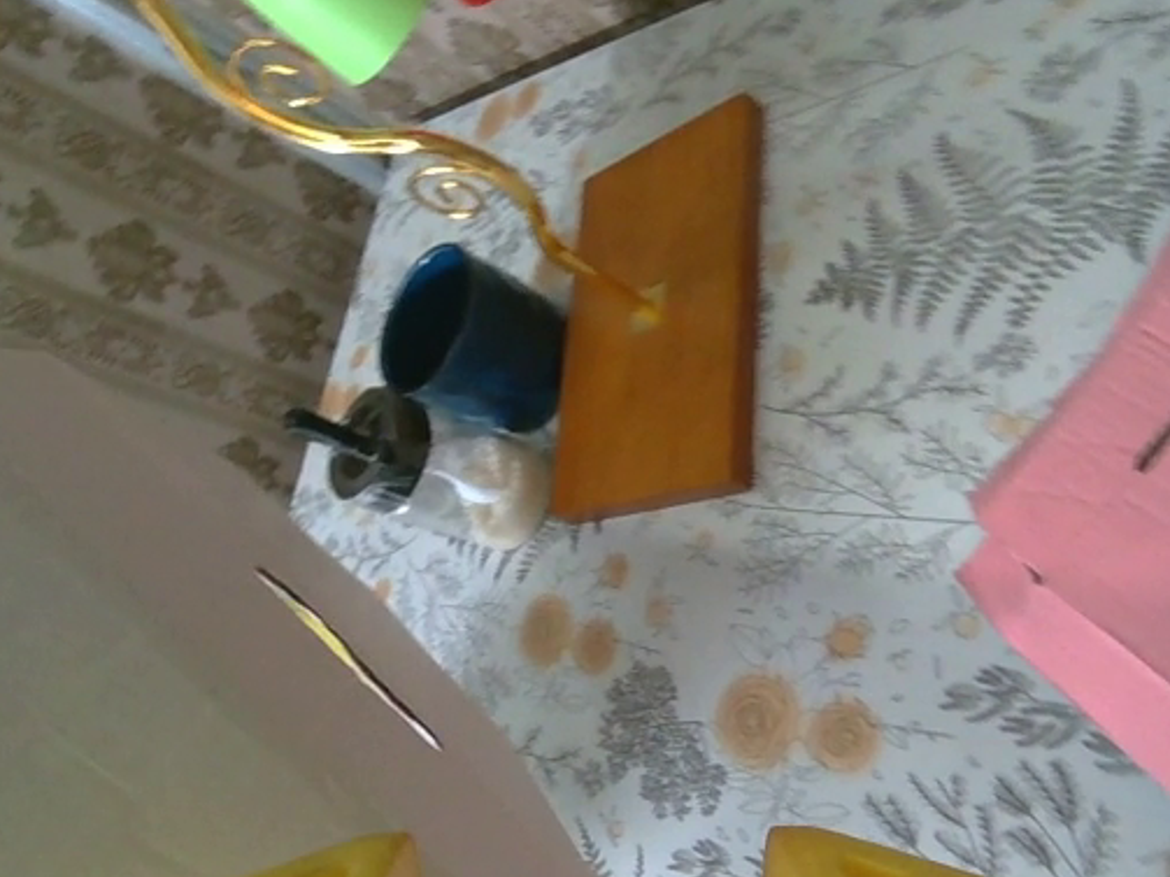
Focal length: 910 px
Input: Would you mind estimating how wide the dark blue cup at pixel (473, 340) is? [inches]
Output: 3.2 in
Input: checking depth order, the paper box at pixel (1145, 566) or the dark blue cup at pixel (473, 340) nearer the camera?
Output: The paper box
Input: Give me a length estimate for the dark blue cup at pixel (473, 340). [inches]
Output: 4.4 in
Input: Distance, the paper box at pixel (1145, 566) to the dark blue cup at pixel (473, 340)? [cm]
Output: 32.3 cm
